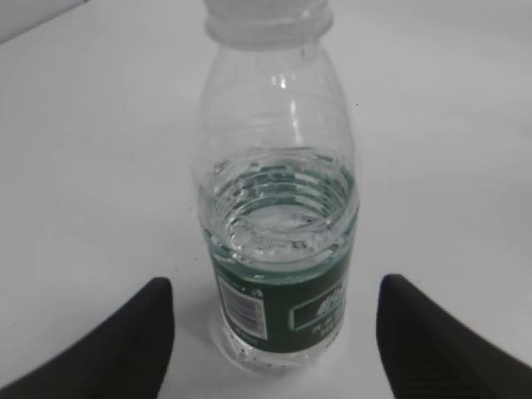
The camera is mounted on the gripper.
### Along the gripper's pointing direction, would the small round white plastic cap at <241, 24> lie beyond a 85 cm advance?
no

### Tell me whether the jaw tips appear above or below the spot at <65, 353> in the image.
above

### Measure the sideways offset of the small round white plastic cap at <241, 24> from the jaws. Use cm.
3.3 cm left

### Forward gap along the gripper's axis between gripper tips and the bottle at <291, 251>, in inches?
around 0.9 in

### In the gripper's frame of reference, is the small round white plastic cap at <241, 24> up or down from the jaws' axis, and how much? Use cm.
7.9 cm up

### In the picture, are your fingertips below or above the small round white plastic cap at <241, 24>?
below

